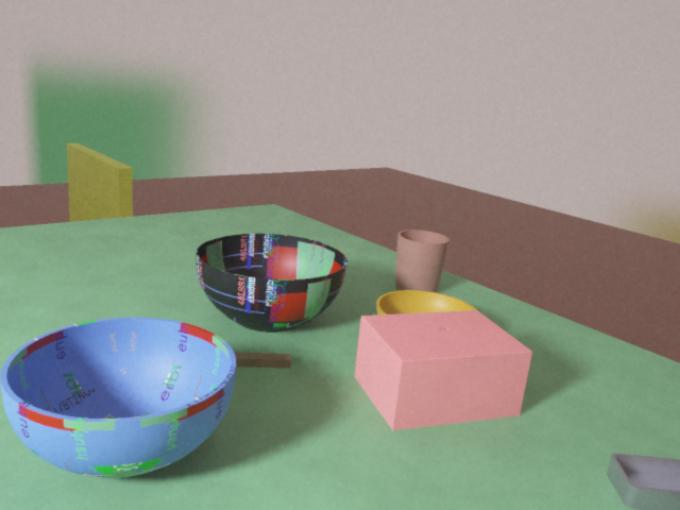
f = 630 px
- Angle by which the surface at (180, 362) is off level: 67 deg
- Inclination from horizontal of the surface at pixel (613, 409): 0 deg
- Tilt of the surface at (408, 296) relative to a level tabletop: 71 deg
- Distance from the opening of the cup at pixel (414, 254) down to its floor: 7.2 centimeters
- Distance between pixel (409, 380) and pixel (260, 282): 19.1 centimeters
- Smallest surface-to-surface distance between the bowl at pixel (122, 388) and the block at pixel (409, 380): 13.5 centimeters
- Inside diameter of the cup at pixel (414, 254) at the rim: 6.4 centimeters
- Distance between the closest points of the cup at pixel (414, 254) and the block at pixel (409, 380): 19.8 centimeters
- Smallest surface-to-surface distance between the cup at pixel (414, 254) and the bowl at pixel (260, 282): 12.2 centimeters
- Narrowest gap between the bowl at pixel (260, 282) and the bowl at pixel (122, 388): 11.5 centimeters
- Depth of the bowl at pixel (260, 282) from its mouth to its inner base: 7.4 centimeters
